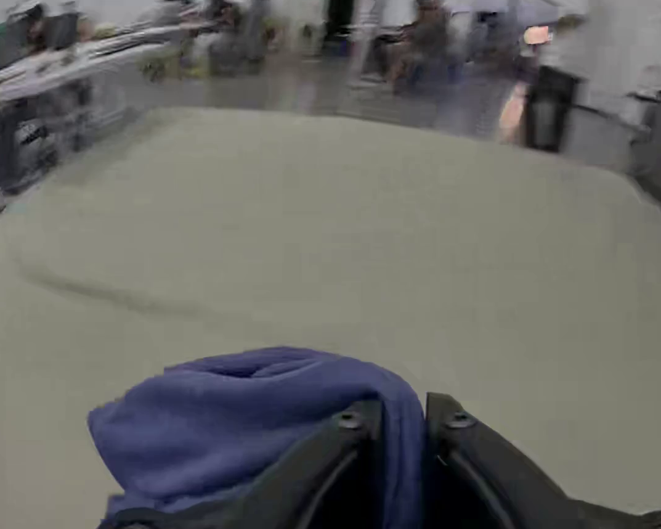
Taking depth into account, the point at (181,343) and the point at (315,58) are 641.4 centimetres apart.
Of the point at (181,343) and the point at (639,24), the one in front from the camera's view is the point at (181,343).
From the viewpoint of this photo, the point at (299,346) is 42.6 centimetres away.
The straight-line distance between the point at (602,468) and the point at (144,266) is 68.5 centimetres.
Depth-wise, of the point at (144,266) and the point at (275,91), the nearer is the point at (144,266).
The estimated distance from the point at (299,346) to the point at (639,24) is 893.5 centimetres.
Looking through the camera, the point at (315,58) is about 561.8 centimetres away.
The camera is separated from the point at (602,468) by 27.5 centimetres.
